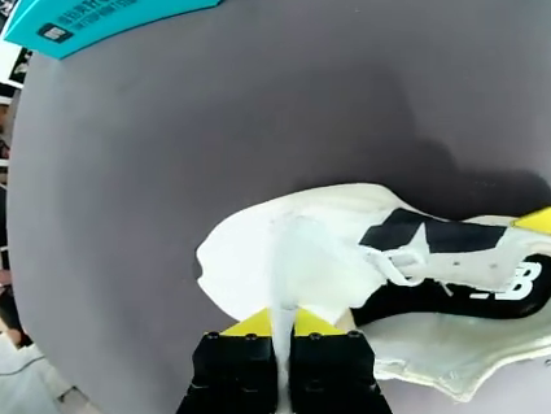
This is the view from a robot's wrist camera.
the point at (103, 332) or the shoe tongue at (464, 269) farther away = point at (103, 332)
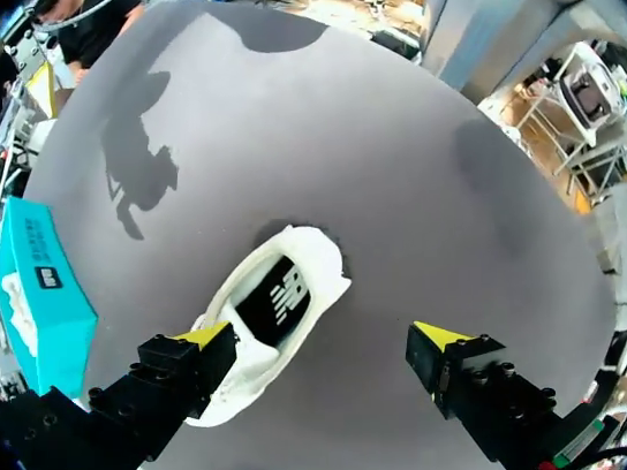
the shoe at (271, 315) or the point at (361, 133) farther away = point at (361, 133)
